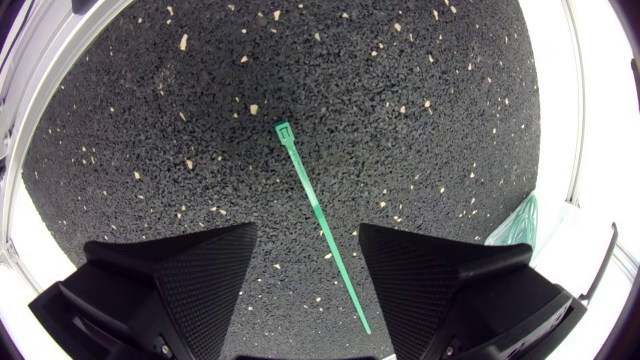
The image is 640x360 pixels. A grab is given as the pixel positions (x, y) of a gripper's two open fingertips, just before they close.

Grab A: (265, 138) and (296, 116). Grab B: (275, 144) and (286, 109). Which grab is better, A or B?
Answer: A

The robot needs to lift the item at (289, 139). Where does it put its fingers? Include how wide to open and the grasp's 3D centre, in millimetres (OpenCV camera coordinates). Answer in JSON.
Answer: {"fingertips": [[260, 143], [308, 121]], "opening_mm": 31, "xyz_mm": [-15, -21, 130]}

